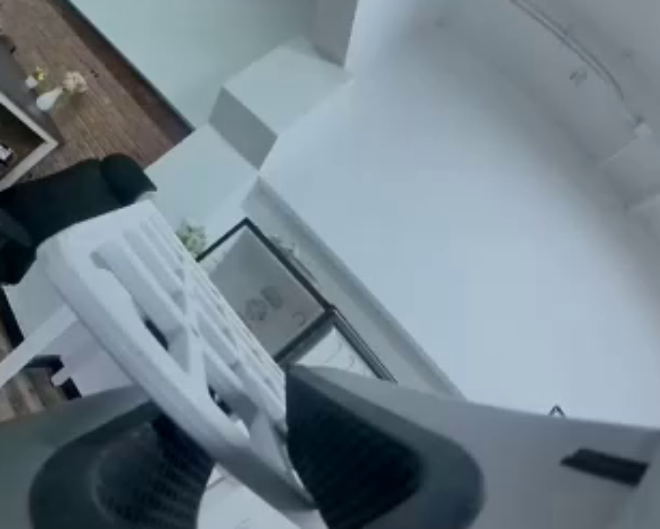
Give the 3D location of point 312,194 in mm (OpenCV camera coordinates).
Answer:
(-71, -311, 1435)

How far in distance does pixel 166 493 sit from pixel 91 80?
2.445 metres

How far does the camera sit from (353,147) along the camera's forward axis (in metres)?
1.499

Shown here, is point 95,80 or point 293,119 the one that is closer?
point 293,119

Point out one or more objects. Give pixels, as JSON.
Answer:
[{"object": "shelf", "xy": [147, 280]}]

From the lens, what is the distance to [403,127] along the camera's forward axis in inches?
61.30

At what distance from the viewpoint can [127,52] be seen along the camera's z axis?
4.740ft

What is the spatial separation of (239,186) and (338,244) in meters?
0.508

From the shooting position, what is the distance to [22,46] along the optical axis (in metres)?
1.468

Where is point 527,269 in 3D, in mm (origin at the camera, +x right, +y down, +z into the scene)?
(941, 46, 1519)

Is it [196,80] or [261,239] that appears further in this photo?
[196,80]

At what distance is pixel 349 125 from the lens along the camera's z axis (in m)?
1.516

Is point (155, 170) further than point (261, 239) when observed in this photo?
Yes

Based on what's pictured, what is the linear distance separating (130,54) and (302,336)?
191.0cm

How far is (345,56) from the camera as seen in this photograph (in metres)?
1.339

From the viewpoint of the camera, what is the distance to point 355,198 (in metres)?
1.457

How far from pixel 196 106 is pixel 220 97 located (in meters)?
0.252

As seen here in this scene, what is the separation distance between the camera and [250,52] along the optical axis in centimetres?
156.2
